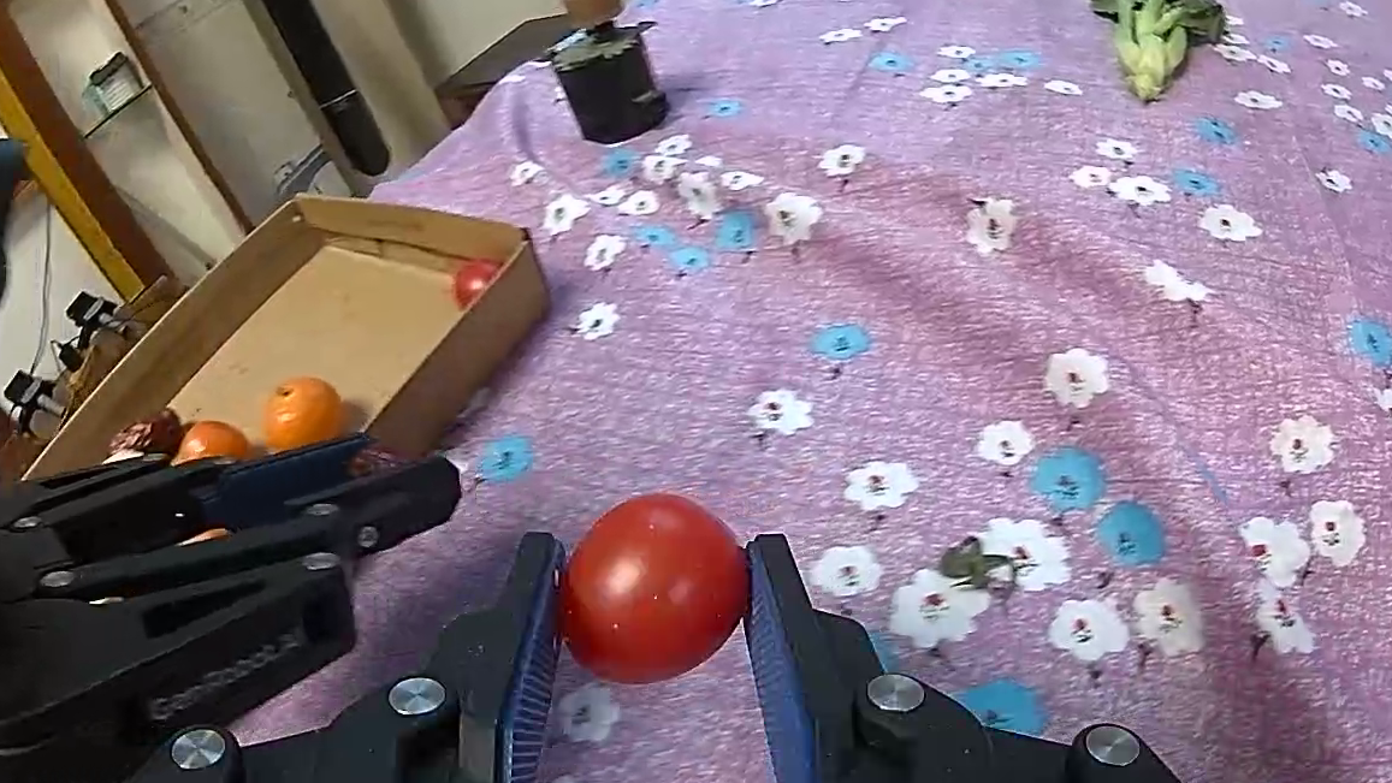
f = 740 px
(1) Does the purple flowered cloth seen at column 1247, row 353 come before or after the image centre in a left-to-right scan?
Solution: after
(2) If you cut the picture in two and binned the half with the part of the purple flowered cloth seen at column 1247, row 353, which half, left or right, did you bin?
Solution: right
